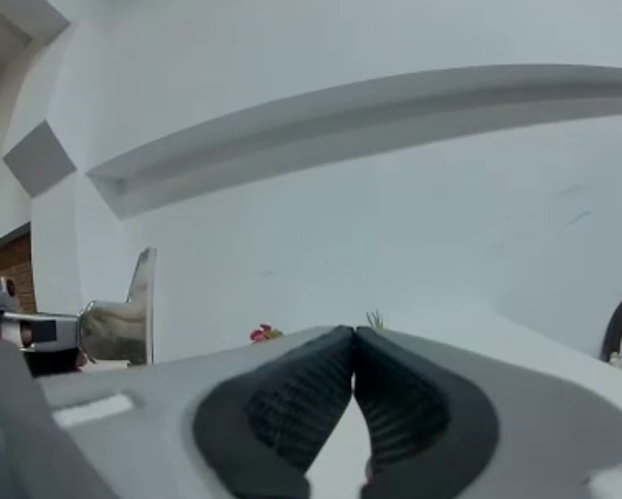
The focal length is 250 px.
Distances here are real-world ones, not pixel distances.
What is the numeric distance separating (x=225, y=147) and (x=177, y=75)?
28.7 cm

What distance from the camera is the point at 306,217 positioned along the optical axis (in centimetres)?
74.4

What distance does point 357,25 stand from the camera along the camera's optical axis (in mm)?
543

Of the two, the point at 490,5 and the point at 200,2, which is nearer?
the point at 490,5

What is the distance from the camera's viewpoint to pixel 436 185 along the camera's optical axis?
0.67 m

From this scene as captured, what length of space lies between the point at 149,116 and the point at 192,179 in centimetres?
24.7

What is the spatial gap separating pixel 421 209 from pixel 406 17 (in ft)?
2.00

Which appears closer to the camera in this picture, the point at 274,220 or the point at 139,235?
the point at 274,220

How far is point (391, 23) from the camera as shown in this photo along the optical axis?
52.3 centimetres

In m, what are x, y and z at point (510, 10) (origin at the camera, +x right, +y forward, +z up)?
(0.670, 0.439, 0.809)

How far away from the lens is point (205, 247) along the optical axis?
2.643 ft

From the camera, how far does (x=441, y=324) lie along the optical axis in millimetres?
686

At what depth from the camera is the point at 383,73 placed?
0.53 meters

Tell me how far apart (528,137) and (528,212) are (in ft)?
0.90

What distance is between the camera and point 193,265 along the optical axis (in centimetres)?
81.6

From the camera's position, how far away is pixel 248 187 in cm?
77.4

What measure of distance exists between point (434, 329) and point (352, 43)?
2.879 feet

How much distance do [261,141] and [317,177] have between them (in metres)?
0.23

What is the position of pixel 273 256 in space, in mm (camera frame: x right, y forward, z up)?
(-115, 766, -23)

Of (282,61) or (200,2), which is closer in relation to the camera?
(282,61)

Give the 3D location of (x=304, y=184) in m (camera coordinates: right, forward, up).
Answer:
(-0.023, 0.743, 0.197)
